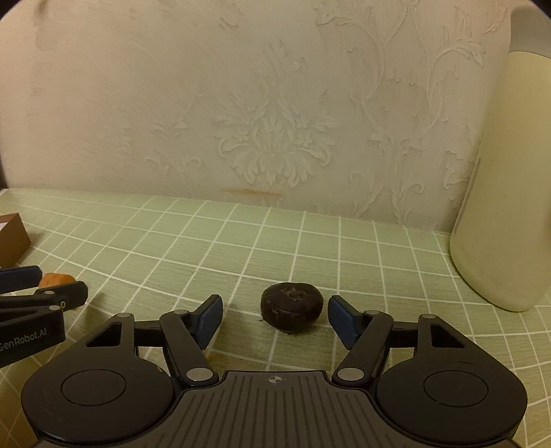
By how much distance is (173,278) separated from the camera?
0.195 metres

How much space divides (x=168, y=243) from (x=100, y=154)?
0.236 metres

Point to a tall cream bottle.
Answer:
(499,207)

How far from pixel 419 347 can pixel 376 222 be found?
220mm

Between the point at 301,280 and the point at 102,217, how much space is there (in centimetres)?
25.2

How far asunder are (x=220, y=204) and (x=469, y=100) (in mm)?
307

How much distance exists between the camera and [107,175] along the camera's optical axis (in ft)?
1.107

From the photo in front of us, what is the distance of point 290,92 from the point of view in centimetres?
23.4

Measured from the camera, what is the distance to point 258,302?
0.594ft

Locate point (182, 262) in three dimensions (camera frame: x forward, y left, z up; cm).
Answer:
(21.0, 8.1, -2.1)

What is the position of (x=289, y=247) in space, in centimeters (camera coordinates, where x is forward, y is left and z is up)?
(23.0, -1.1, -0.8)

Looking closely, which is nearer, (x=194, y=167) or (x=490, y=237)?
(x=490, y=237)

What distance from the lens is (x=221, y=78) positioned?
23.7cm

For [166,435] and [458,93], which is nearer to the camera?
[166,435]

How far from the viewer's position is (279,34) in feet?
0.654

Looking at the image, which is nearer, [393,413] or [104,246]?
[393,413]

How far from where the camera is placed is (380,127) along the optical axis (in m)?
0.235

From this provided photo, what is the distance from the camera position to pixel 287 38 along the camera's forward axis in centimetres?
20.0
